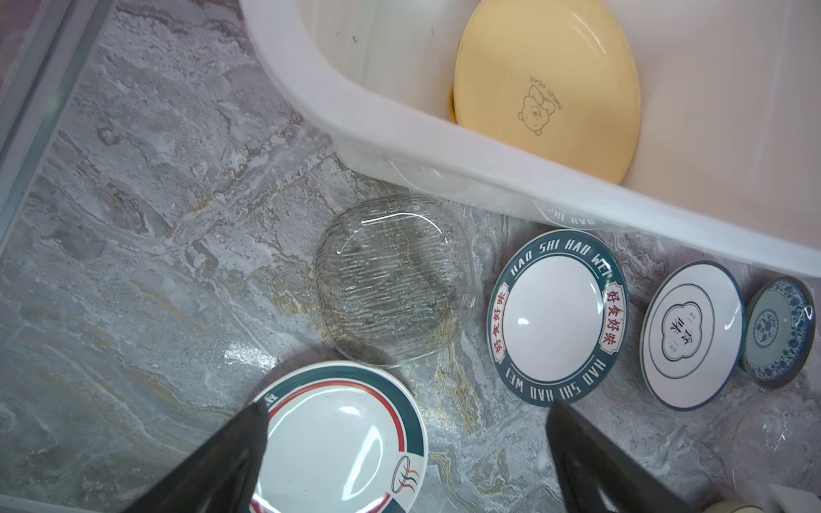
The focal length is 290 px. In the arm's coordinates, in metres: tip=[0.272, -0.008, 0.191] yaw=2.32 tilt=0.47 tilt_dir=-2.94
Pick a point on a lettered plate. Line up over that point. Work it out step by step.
Lettered plate: pixel (557, 311)
Where the gripper would land: (354, 297)
Error right in the image ≈ 0.224 m
Error up in the image ≈ -0.028 m
Image right, in the arm's axes = (cos(yaw), sin(yaw)) = (cos(2.32), sin(2.32)) = (-0.681, 0.732)
Image up, in the arm's axes = (-sin(yaw), cos(yaw)) = (-0.732, -0.681)
Move = error right * image right + error up * image up = 0.224 * (-0.681, 0.732) + (-0.028) * (-0.732, -0.681) = (-0.132, 0.183) m
Target = tip + move = (0.272, -0.008) + (-0.132, 0.183) = (0.140, 0.175) m
Length of the move = sqrt((-0.132)^2 + 0.183^2) = 0.226 m
Lined up to begin with (within 0.02 m)? 0.226 >= 0.02, so no
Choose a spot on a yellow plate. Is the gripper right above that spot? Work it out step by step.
Yellow plate: pixel (545, 88)
Where the gripper would land: (354, 297)
Error right in the image ≈ 0.182 m
Error up in the image ≈ 0.183 m
Image right, in the arm's axes = (cos(yaw), sin(yaw)) = (cos(2.32), sin(2.32)) = (-0.681, 0.732)
Image up, in the arm's axes = (-sin(yaw), cos(yaw)) = (-0.732, -0.681)
Move = error right * image right + error up * image up = 0.182 * (-0.681, 0.732) + 0.183 * (-0.732, -0.681) = (-0.258, 0.009) m
Target = tip + move = (0.272, -0.008) + (-0.258, 0.009) = (0.014, 0.001) m
Length of the move = sqrt((-0.258)^2 + 0.009^2) = 0.258 m
Lined up (within 0.02 m)? 0.258 >= 0.02, so no
